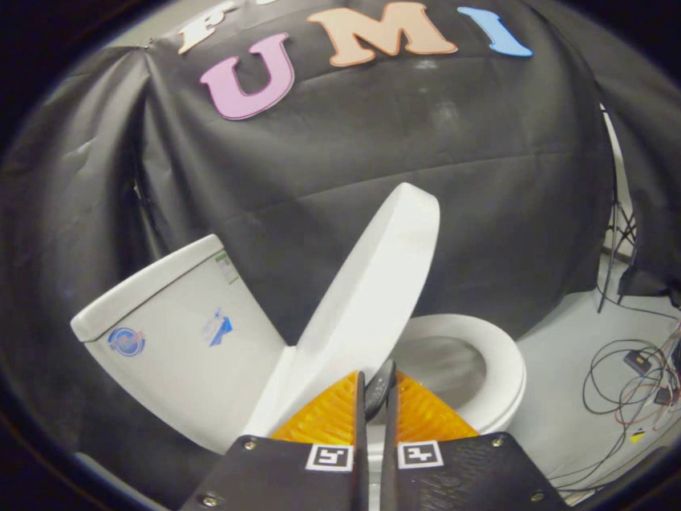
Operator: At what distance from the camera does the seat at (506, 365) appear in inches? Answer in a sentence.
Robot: That's 11.3 inches.
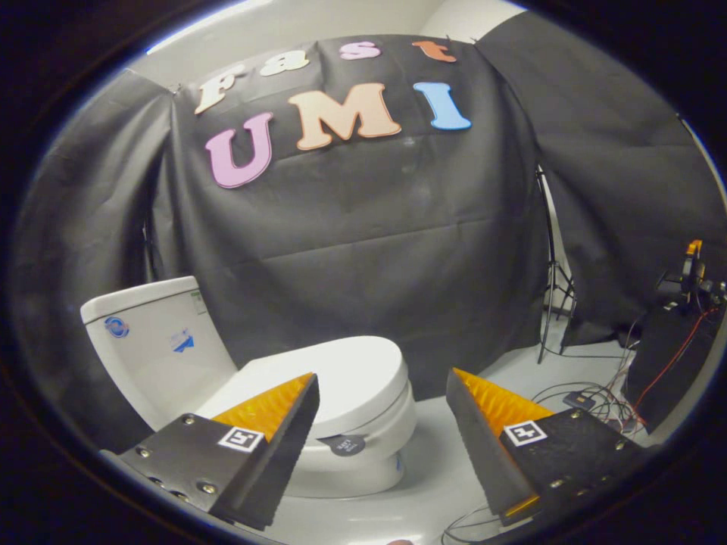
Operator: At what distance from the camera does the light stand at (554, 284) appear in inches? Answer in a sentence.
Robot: That's 32.8 inches.
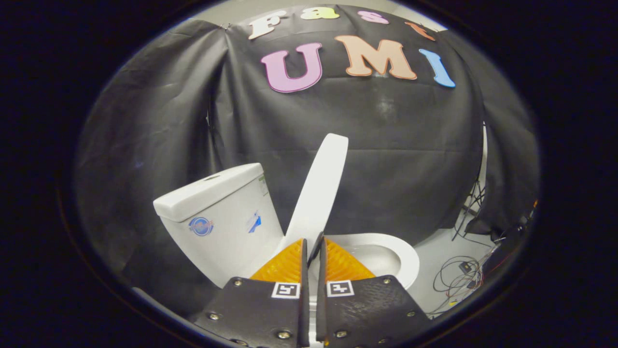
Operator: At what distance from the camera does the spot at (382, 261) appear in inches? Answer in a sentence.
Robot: That's 15.5 inches.
